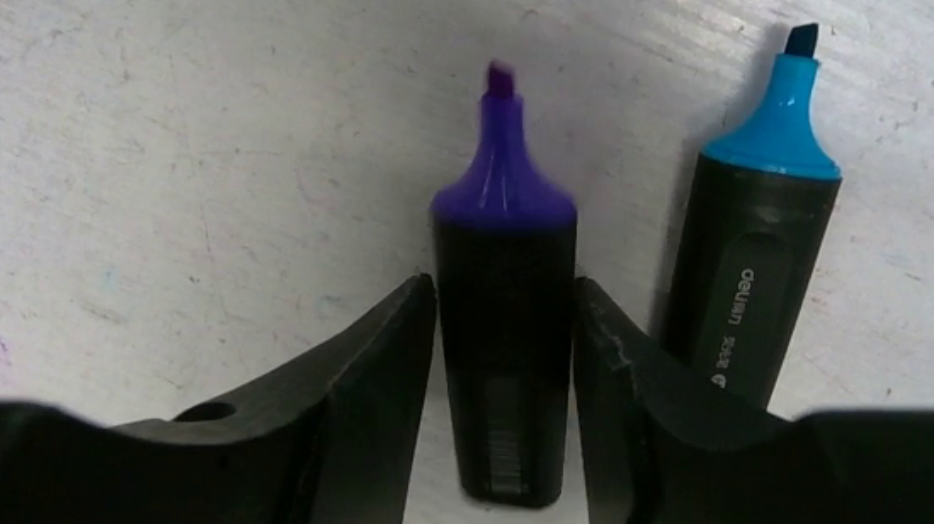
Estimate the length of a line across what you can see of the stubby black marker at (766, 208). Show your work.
True span ≈ 2.6 cm
Endpoints: (693, 185), (826, 227)
Apparent span = √((826 − 693)² + (227 − 185)²) = 139 px
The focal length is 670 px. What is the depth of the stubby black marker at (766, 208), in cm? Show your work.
Distance = focal length × true span / apparent span = 670 × 2.6 / 139 = 12.5 cm
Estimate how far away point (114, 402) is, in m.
0.169
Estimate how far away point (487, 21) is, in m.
0.136
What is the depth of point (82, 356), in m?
0.166
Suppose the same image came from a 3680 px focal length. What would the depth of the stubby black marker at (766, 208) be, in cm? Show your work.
Distance = focal length × true span / apparent span = 3680 × 2.6 / 139 = 68.8 cm
